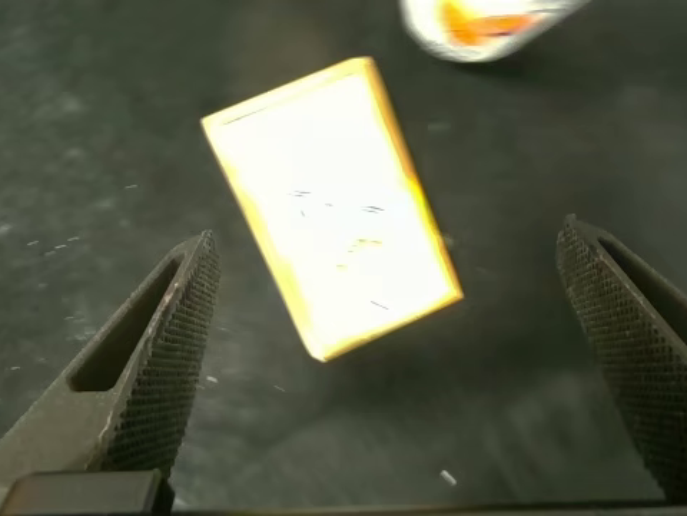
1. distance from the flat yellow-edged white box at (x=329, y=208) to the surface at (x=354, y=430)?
about 3.8 inches
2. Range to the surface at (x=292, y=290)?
about 6.7 inches
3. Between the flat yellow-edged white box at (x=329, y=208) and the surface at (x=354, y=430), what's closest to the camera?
the flat yellow-edged white box at (x=329, y=208)
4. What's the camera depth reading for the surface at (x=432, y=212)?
about 7.6 inches
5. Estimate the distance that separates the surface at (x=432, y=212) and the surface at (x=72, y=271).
about 5.6 inches
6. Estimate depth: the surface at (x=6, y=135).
about 6.5 inches
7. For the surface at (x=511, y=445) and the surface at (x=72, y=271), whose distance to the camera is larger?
the surface at (x=511, y=445)
